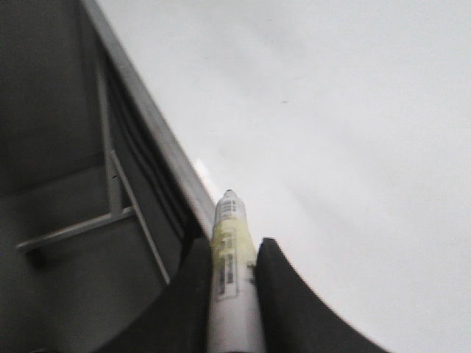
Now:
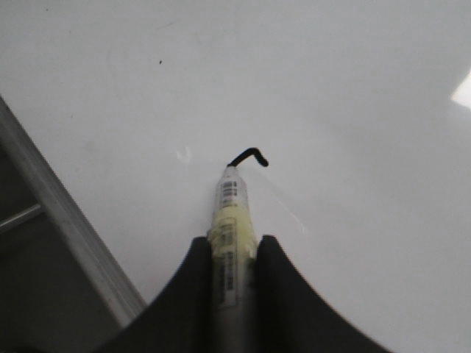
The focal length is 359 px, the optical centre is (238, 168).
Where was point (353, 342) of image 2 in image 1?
on the gripper
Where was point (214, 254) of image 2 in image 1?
on the gripper
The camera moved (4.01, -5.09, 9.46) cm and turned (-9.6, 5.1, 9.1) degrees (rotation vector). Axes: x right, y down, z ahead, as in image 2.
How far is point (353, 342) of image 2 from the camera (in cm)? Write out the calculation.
Same point in image 1: it moves with the camera, so can't triangulate
Estimated depth ~ 6.4 cm
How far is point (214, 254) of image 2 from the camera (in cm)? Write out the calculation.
Same point in image 1: it moves with the camera, so can't triangulate
Estimated depth ~ 10.3 cm
